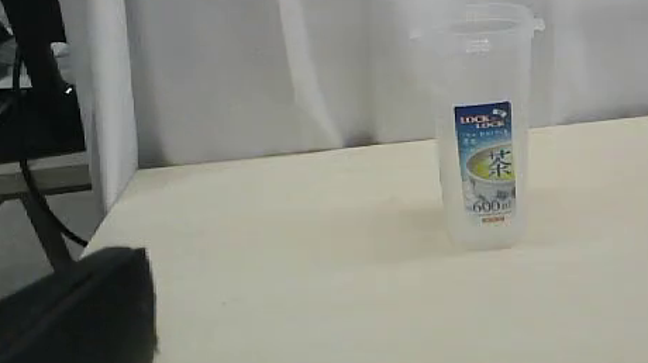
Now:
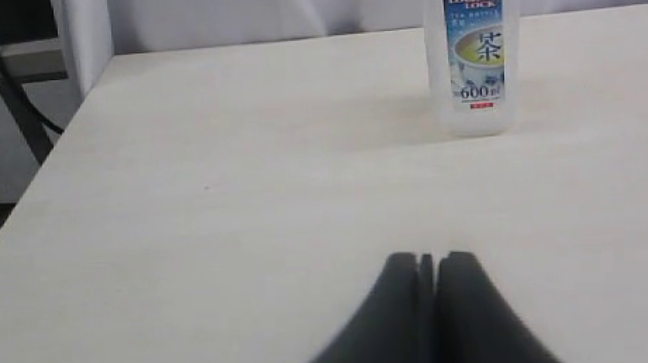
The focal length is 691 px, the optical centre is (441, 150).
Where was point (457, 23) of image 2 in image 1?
[468, 141]
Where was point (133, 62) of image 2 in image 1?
[156, 176]
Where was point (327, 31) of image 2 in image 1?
[344, 143]
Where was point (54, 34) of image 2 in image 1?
[82, 148]
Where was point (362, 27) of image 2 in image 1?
[377, 139]
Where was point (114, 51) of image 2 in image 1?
[139, 165]
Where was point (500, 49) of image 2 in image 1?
[511, 166]
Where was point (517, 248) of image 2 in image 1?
out of view
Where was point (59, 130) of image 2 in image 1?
[82, 242]
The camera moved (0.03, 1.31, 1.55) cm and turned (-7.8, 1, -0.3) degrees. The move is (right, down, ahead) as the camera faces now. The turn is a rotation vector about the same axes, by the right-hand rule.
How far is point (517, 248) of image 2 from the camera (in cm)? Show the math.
In image 1: out of view, so can't triangulate
Depth ≈ 39.9 cm
